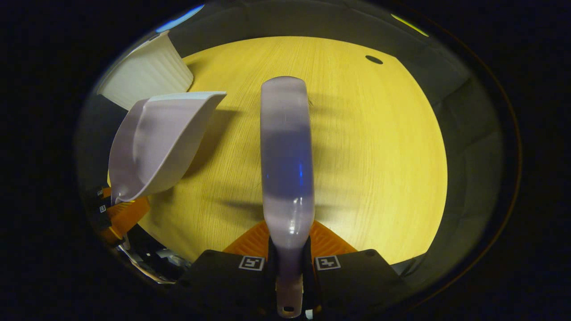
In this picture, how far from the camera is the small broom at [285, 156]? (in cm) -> 9.2
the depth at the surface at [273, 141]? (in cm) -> 9.3
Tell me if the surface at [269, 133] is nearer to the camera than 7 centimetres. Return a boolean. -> false
